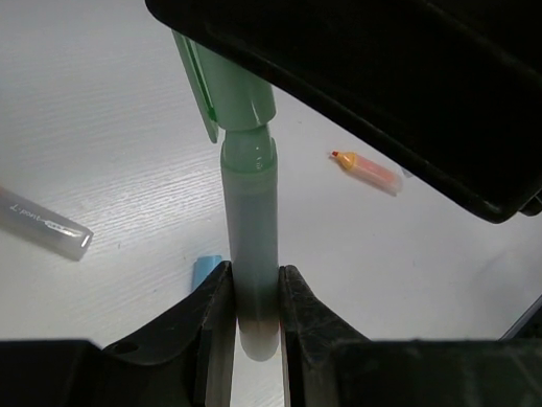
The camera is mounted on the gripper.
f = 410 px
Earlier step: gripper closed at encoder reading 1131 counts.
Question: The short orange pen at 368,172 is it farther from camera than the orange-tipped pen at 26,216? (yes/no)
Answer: Yes

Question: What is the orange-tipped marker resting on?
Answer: the pale tabletop

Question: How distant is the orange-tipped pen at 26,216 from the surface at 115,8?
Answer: Around 0.233 metres

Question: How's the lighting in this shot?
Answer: dim, a bit grey

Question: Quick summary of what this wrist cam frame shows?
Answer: A black gripper holds a translucent marker with a green cap over a pale surface, with a few other markers lying around and a black object at the upper right.

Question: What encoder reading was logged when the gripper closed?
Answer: 1131 counts

